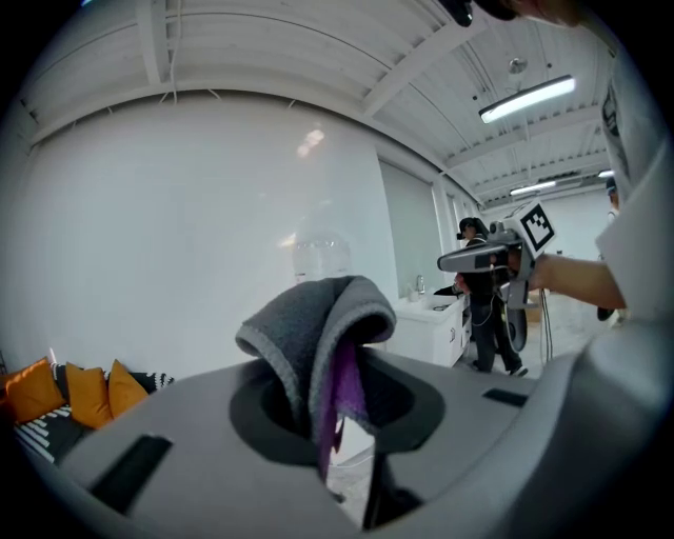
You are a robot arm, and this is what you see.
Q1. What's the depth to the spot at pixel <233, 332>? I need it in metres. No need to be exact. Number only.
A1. 0.8

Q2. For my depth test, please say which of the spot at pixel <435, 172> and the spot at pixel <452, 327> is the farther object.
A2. spot at pixel <435, 172>

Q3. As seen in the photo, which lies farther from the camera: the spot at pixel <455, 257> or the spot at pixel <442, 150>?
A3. spot at pixel <442, 150>

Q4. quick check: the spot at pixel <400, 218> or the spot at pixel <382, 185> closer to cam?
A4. spot at pixel <382, 185>

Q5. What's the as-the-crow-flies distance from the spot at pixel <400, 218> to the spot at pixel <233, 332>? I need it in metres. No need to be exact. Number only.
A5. 2.0

